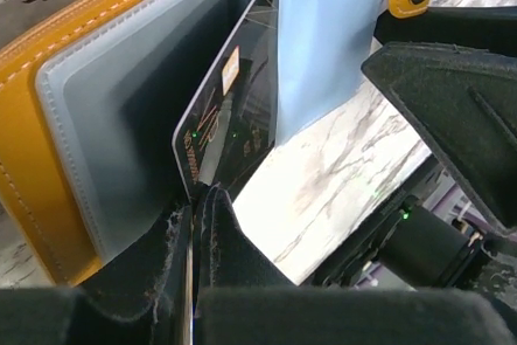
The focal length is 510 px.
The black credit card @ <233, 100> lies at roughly 5 inches from the camera.
